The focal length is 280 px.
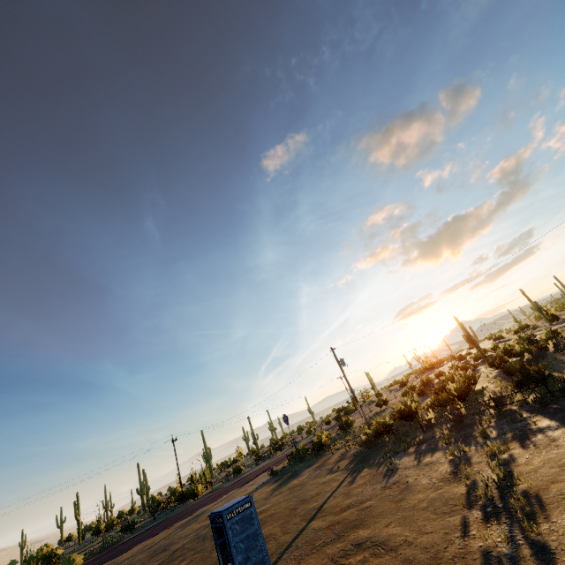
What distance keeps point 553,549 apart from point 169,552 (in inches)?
828

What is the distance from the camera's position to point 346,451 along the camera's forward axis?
23.5m

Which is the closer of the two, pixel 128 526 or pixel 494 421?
pixel 494 421

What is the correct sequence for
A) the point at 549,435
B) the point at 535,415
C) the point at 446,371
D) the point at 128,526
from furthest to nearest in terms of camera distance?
the point at 446,371, the point at 128,526, the point at 535,415, the point at 549,435

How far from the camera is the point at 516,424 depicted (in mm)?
13414

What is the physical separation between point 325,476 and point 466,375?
17487 mm

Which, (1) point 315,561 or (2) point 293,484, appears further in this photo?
(2) point 293,484

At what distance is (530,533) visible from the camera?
20.7 feet

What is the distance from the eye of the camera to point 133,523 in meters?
34.7

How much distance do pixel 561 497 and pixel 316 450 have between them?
87.8 feet

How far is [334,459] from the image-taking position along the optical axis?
23.4 m

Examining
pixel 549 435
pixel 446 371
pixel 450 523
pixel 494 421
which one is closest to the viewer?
pixel 450 523

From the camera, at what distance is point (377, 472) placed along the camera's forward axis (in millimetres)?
15312

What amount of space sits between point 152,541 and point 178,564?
10.6 metres

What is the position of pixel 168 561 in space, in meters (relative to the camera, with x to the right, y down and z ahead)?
(-6.53, 15.95, 16.12)

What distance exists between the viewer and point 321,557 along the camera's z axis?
365 inches

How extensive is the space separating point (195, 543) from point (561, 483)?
62.4ft

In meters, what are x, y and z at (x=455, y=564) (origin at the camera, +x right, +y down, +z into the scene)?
(3.90, 6.38, 6.39)

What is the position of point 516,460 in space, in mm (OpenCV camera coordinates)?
(8252, 6262, 9945)

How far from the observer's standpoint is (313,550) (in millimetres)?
10016

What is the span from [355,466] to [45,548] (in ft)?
292

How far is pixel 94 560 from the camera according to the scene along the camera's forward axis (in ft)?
84.7
